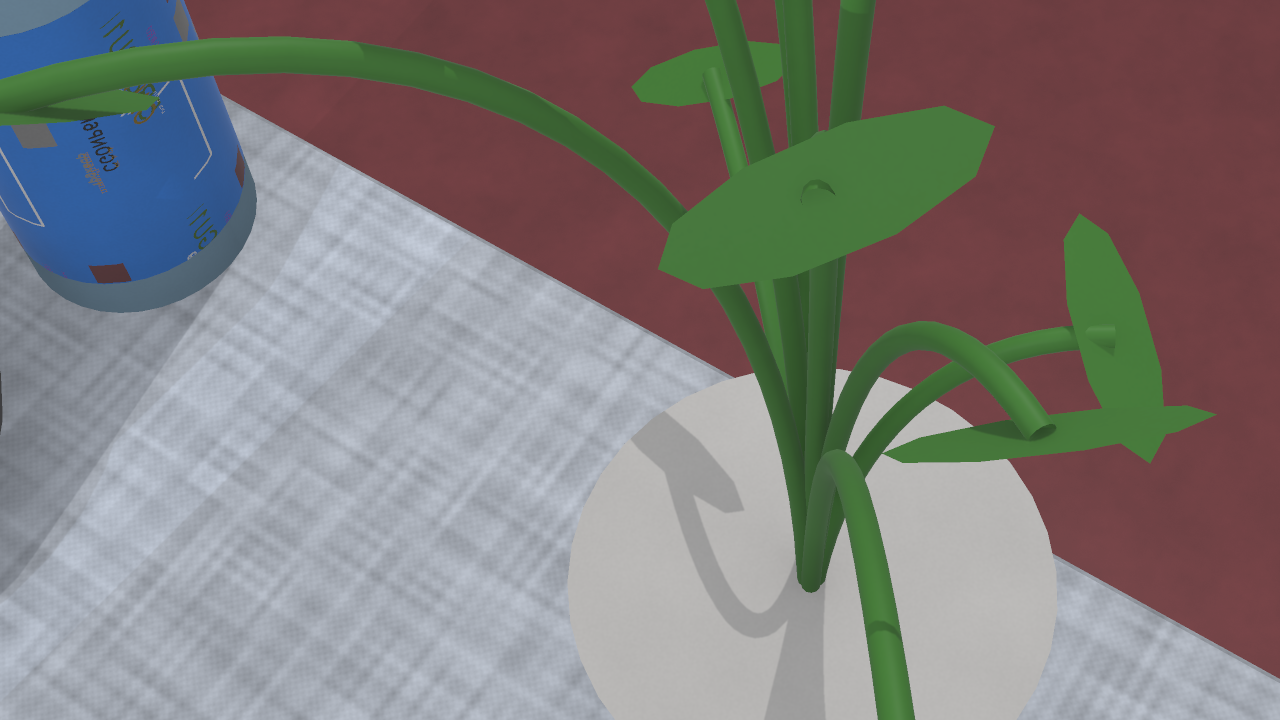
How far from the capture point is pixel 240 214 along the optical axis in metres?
0.537

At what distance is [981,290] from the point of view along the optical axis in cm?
160.0

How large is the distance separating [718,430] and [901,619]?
5.7 centimetres

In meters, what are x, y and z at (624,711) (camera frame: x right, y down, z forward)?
(-0.003, 0.069, 0.372)

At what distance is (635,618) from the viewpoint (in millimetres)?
382

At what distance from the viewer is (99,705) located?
1.556ft

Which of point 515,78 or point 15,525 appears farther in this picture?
point 515,78

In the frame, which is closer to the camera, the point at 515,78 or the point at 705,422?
the point at 705,422

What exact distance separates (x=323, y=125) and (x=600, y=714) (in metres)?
1.333

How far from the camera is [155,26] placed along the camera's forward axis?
0.464m

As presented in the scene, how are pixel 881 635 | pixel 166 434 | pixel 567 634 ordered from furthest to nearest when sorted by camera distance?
pixel 166 434 → pixel 567 634 → pixel 881 635

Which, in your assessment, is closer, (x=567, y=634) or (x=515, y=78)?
(x=567, y=634)

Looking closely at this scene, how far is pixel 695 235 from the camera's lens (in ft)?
0.694

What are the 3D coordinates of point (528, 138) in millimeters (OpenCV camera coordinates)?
(-101, -201, 1711)

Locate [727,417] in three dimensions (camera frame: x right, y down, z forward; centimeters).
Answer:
(1.9, 1.2, 40.4)

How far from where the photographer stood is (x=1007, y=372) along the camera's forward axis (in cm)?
23.4

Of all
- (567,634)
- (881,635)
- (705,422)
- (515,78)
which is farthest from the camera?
(515,78)

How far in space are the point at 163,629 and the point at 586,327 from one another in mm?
139

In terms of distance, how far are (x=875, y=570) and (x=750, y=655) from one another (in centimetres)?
15.9

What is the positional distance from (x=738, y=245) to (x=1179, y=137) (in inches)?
60.80

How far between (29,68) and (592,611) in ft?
0.623

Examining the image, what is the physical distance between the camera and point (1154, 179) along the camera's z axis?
1.649 metres

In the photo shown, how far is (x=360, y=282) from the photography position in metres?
0.536
